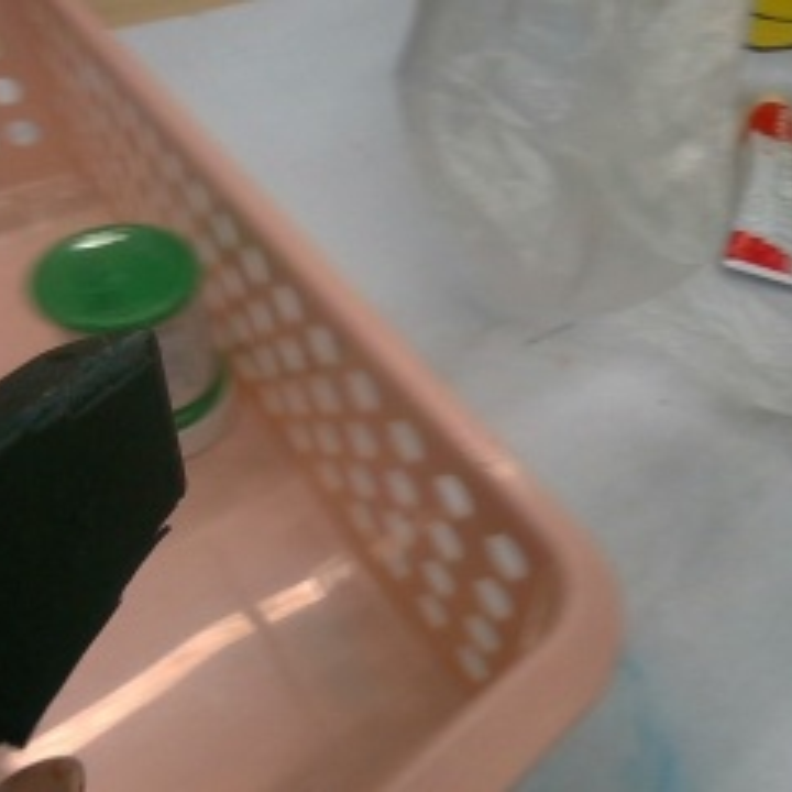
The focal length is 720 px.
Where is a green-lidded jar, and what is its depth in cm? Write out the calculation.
Pixel: (117, 275)
Edges: (73, 235), (225, 387)
Apparent span = √((225 - 73)² + (387 - 235)²) = 215 px
True span ≈ 5.4 cm
Depth = focal length · true span / apparent span = 720 · 5.4 / 215 = 18.1 cm
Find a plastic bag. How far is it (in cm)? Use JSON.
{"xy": [539, 173], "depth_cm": 30.9}
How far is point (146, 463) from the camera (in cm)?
7.6
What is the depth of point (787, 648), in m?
0.192
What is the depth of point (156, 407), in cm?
7.7
